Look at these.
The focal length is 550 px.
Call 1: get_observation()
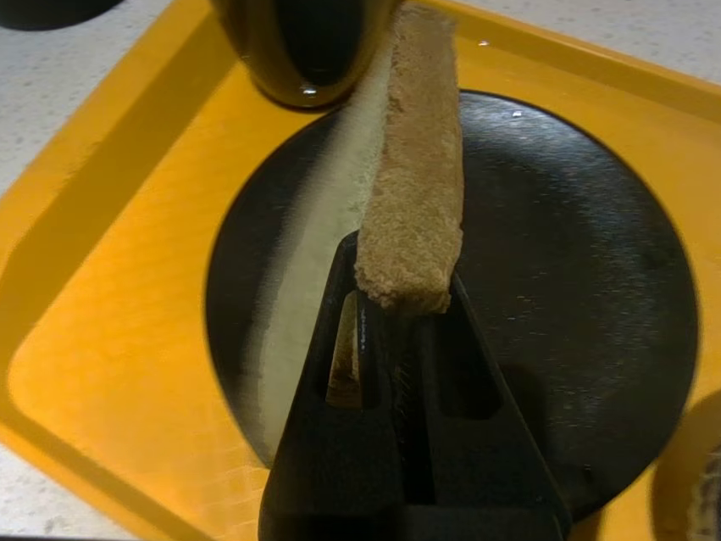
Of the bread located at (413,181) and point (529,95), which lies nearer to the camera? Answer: the bread located at (413,181)
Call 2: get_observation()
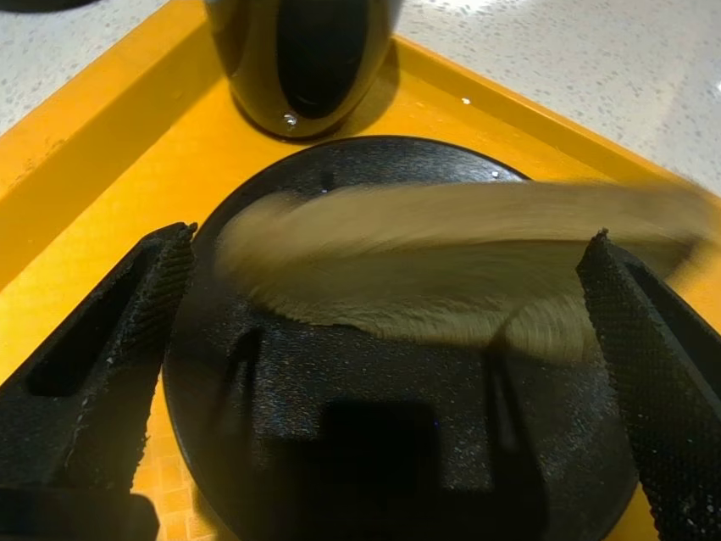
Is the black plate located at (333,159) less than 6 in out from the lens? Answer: nope
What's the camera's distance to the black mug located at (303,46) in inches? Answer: ~8.7 in
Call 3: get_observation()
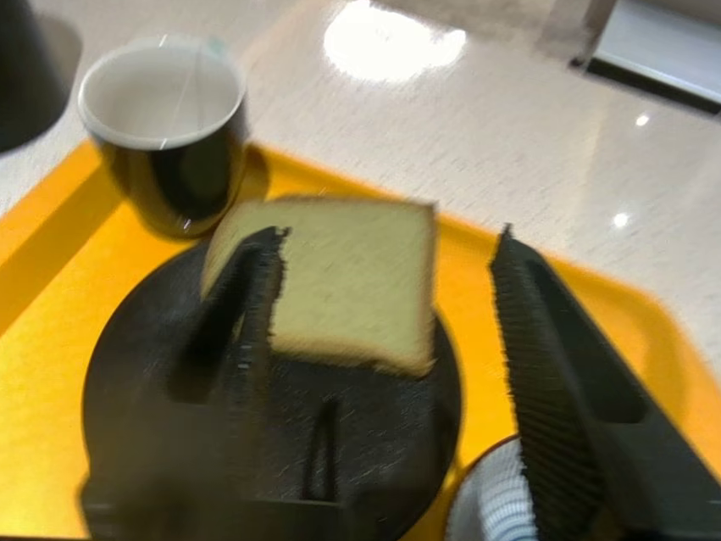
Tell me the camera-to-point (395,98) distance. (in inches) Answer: ~18.4 in
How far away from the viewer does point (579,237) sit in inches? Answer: ~15.9 in
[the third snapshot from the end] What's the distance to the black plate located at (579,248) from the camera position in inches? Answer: ~9.5 in
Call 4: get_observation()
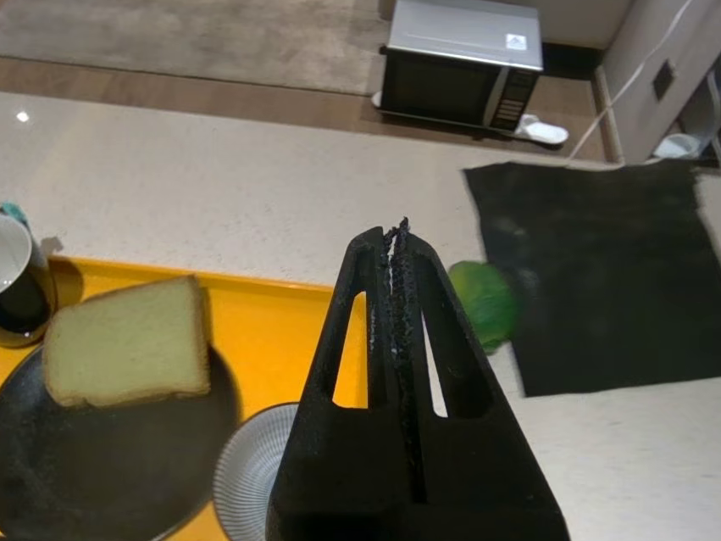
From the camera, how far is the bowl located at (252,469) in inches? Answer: ~16.2 in
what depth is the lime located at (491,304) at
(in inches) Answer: ~19.0 in
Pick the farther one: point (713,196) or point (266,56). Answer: point (266,56)
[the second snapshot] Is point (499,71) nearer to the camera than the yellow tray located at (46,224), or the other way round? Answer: the yellow tray located at (46,224)
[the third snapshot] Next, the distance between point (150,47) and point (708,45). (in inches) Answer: ~68.7 in
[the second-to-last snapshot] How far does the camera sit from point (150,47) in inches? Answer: ~12.6 in
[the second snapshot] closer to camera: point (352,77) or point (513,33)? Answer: point (352,77)
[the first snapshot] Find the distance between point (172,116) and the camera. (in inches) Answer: ~11.2 in
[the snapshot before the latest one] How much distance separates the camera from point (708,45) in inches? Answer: ~62.1 in
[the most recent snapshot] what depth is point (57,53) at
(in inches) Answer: ~77.9 in
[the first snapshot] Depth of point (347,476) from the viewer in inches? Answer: ~3.0 in
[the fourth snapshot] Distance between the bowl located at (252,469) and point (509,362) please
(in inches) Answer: ~10.0 in
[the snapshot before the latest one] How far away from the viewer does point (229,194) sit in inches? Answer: ~13.2 in
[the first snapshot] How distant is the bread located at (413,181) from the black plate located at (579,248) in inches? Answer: ~6.3 in
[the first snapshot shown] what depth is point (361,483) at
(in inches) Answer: ~2.9 in
